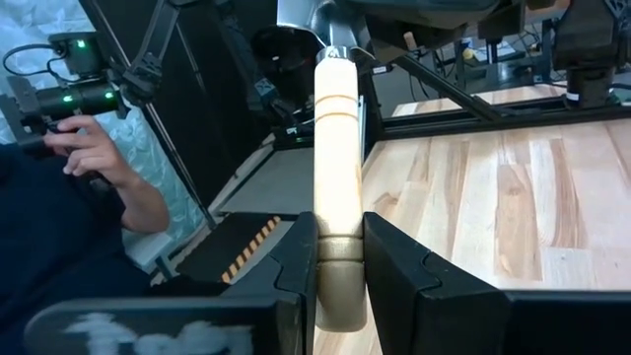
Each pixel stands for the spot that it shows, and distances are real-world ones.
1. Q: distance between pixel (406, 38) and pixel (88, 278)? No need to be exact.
74cm.
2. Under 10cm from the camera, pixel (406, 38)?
No.
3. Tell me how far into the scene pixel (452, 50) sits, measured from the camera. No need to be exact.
274cm.
